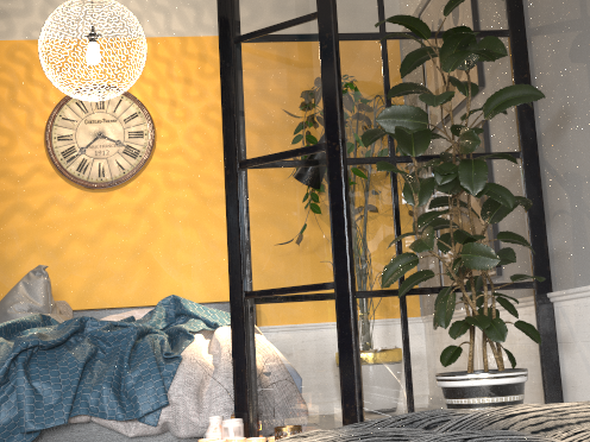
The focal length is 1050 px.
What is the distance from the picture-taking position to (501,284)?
4.59 metres

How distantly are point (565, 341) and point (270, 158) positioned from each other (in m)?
1.47

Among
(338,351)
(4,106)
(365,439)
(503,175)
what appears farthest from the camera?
(4,106)

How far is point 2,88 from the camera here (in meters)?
7.16

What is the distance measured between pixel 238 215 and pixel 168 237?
273 cm

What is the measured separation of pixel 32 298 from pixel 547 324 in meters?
3.01

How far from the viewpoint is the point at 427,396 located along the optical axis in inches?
177

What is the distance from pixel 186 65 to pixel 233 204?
9.89 ft

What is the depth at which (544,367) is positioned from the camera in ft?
14.9

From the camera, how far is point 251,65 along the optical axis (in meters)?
4.50

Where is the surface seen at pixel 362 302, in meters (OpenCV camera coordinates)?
(0.29, 0.35, 4.52)

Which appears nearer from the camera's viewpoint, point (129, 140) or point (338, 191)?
point (338, 191)

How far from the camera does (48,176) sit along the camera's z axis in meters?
7.12

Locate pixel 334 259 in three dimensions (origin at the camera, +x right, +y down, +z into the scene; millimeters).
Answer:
(157, 149, 4135)

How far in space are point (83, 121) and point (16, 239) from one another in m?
0.90

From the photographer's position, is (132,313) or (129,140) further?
(129,140)

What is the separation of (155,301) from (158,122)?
121cm

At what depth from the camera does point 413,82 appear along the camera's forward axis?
4.22 meters

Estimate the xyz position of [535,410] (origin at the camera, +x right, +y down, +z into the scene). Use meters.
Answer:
(0.20, 0.16, 0.88)

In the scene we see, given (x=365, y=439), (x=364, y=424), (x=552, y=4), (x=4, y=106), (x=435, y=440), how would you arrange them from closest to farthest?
(x=435, y=440) < (x=365, y=439) < (x=364, y=424) < (x=552, y=4) < (x=4, y=106)

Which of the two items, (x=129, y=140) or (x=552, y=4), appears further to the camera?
(x=129, y=140)

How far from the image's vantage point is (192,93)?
728cm

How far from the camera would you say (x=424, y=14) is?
472 centimetres
